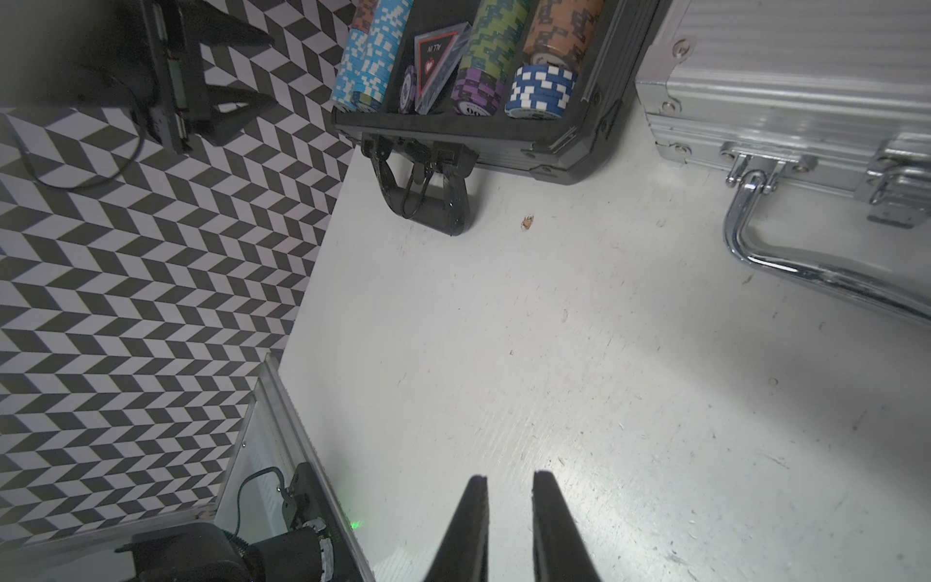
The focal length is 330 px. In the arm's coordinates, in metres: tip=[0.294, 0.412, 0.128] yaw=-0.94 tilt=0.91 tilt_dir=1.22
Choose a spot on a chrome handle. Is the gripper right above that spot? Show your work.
Chrome handle: at (835, 280)
Where the gripper would land: (606, 438)
Error right in the picture ≈ 0.104 m
Error up in the picture ≈ 0.068 m
Picture right, in the arm's axes = (cos(yaw), sin(yaw)) = (cos(-0.94), sin(-0.94)) = (0.590, -0.808)
Picture up, in the arm's axes = (-sin(yaw), cos(yaw)) = (0.808, 0.590)
Move = error right × picture right + error up × picture up = 0.104 × (0.590, -0.808) + 0.068 × (0.808, 0.590) = (0.116, -0.044) m
New position = tip + move = (0.294, 0.412) + (0.116, -0.044) = (0.410, 0.368) m
Distance to move = √(0.116² + (-0.044)²) = 0.124 m
Lined up (within 0.02 m)? 0.124 ≥ 0.02, so no
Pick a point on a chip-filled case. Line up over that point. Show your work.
Chip-filled case: at (783, 91)
Where the gripper would land: (606, 438)
Error right in the picture ≈ 0.090 m
Error up in the picture ≈ 0.121 m
Picture right, in the arm's axes = (cos(yaw), sin(yaw)) = (cos(-0.94), sin(-0.94)) = (0.590, -0.808)
Picture up, in the arm's axes = (-sin(yaw), cos(yaw)) = (0.808, 0.590)
Move = error right × picture right + error up × picture up = 0.090 × (0.590, -0.808) + 0.121 × (0.808, 0.590) = (0.151, -0.001) m
New position = tip + move = (0.294, 0.412) + (0.151, -0.001) = (0.445, 0.411) m
Distance to move = √(0.151² + (-0.001)²) = 0.151 m
Lined up already (within 0.02 m)? 0.151 ≥ 0.02, so no
